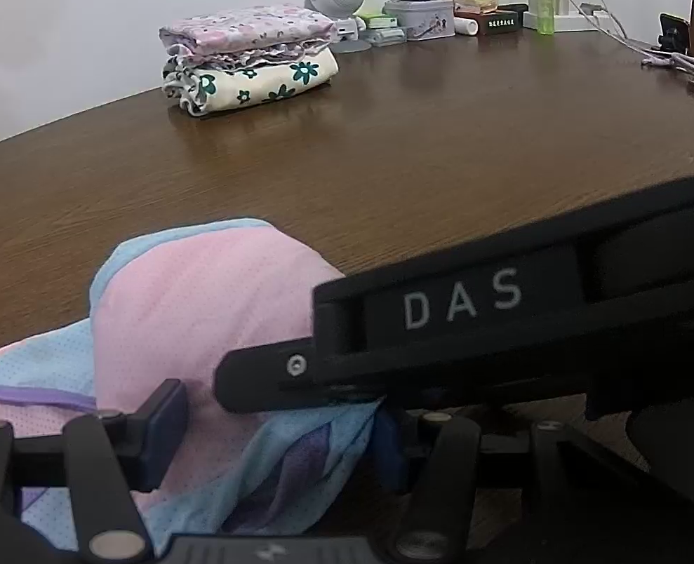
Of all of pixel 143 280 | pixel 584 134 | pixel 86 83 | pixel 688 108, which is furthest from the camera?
pixel 86 83

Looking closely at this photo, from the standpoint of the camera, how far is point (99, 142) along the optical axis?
0.48m

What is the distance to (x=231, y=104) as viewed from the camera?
492mm

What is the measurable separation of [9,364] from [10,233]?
0.17m

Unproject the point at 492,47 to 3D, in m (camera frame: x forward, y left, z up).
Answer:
(0.712, -0.229, 0.347)

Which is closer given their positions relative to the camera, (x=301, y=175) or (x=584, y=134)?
(x=301, y=175)

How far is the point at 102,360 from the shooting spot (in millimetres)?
176

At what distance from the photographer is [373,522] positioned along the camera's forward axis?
151mm

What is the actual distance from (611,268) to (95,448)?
89mm

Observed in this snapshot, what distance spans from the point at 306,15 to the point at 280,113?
0.14 m

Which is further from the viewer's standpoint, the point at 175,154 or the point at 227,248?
the point at 175,154

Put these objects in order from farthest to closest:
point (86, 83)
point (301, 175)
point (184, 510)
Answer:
point (86, 83) → point (301, 175) → point (184, 510)

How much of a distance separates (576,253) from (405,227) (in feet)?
0.77

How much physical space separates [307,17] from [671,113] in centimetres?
41.5

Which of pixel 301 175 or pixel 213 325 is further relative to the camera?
pixel 301 175

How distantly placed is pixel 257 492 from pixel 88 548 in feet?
0.30

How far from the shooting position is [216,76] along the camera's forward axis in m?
0.48

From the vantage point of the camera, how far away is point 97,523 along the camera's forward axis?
60 mm

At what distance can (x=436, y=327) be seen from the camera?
0.08m

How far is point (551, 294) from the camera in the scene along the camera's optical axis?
6.7cm

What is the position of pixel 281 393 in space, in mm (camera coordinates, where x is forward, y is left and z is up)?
(125, 16, -27)

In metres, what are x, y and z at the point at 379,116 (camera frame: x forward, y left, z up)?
(0.463, -0.032, 0.150)

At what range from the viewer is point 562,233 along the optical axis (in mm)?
66
